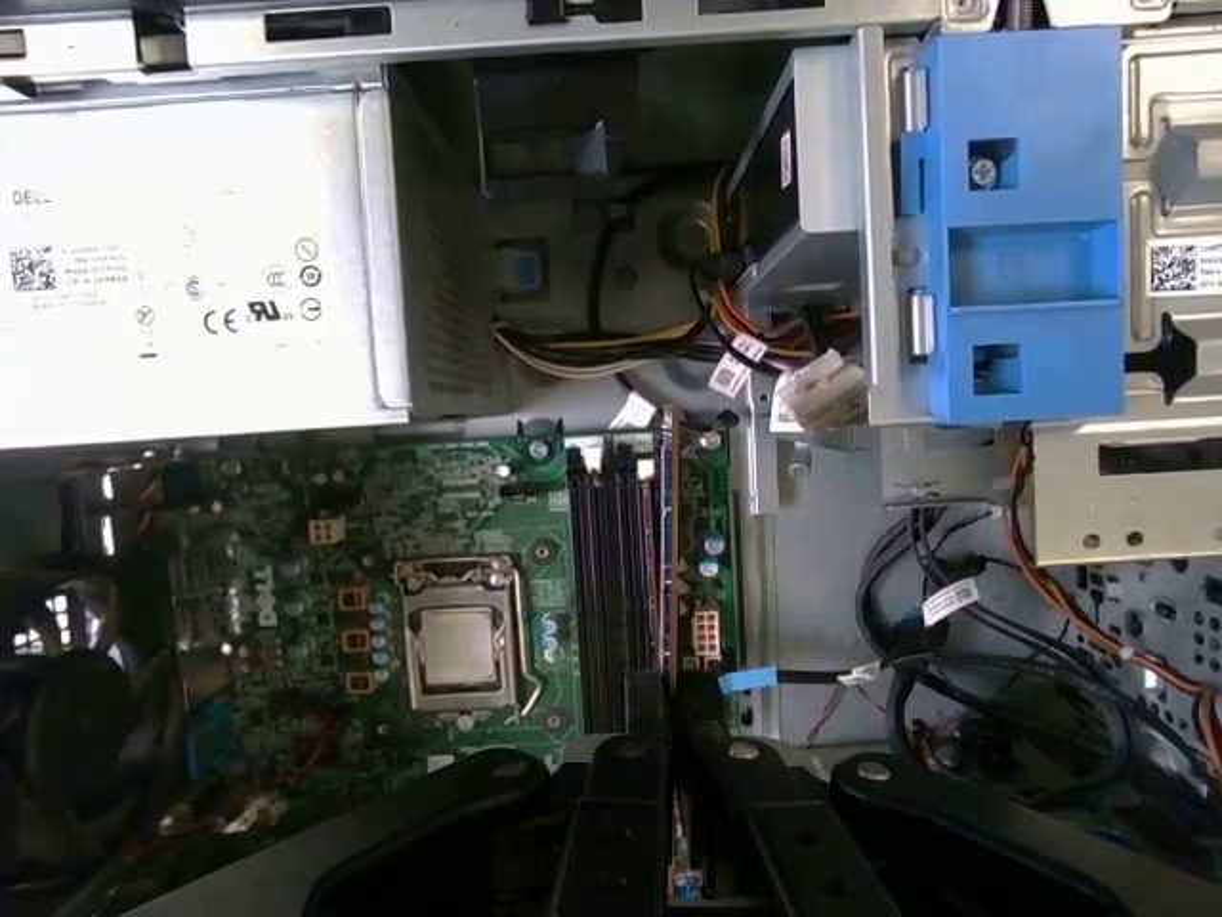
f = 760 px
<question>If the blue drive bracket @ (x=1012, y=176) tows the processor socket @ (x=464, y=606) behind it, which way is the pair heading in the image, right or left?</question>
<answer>right</answer>
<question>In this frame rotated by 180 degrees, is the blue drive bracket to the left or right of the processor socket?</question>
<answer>left</answer>
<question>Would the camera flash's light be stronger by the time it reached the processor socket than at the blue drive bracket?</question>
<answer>no</answer>
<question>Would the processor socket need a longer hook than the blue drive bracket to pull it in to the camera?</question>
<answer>yes</answer>
